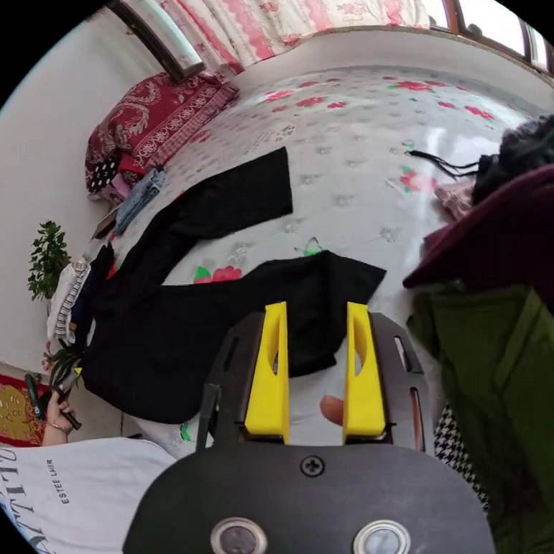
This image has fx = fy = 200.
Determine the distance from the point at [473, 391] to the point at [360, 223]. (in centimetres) 37.4 centimetres
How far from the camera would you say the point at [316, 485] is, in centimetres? 3.2 centimetres
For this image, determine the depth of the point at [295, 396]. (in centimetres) 29.9 centimetres
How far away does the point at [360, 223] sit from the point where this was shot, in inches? 16.2 inches
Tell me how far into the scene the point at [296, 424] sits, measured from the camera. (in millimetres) 277 millimetres
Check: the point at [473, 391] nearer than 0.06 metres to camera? no
